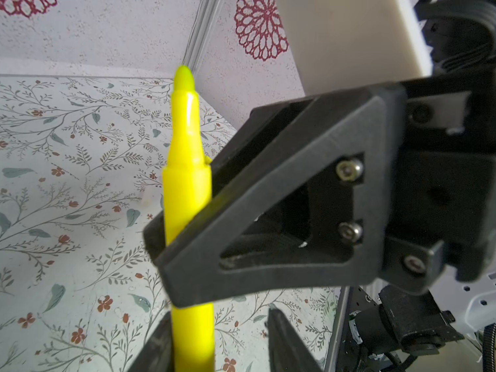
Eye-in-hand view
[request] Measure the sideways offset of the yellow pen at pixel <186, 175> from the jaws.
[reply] left: 0.011 m
